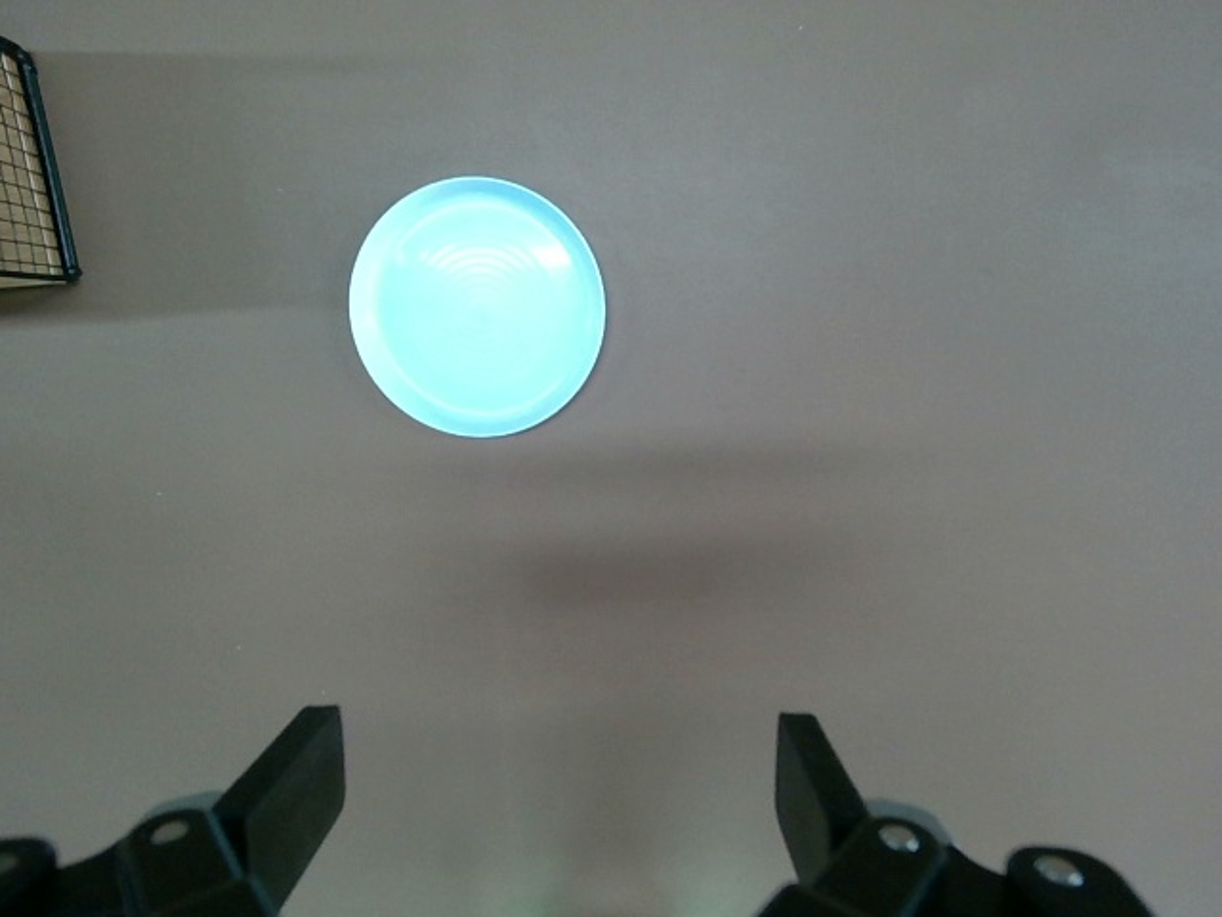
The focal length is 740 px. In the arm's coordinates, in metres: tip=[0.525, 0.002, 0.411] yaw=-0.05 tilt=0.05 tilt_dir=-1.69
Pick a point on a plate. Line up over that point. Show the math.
Plate: pixel (478, 304)
Going straight down, the gripper lands at: (598, 450)
Error right in the picture ≈ -0.087 m
Error up in the picture ≈ 0.112 m
Picture right, in the arm's axes = (cos(yaw), sin(yaw)) = (cos(-0.05), sin(-0.05)) = (0.999, -0.050)
Picture up, in the arm's axes = (-sin(yaw), cos(yaw)) = (0.050, 0.999)
Move = error right × picture right + error up × picture up = -0.087 × (0.999, -0.050) + 0.112 × (0.050, 0.999) = (-0.081, 0.116) m
Target = tip + move = (0.525, 0.002) + (-0.081, 0.116) = (0.444, 0.118) m
Length of the move = √((-0.081)² + 0.116²) = 0.141 m
Lined up already (within 0.02 m)? 0.141 ≥ 0.02, so no
